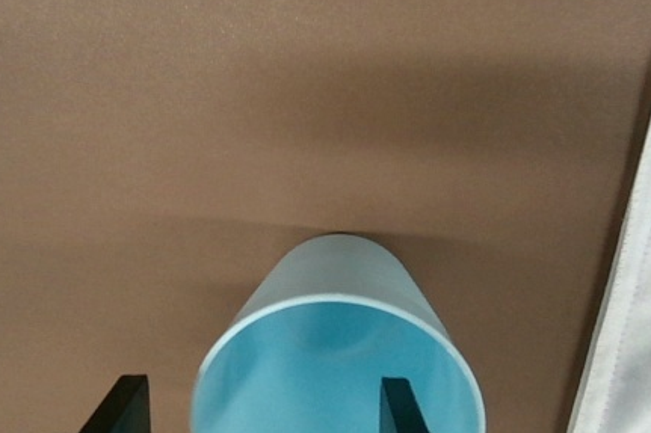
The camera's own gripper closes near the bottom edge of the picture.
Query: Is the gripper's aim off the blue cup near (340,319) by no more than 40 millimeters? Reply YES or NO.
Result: YES
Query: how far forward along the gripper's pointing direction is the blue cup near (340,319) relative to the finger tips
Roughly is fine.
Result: Approximately 7 centimeters.
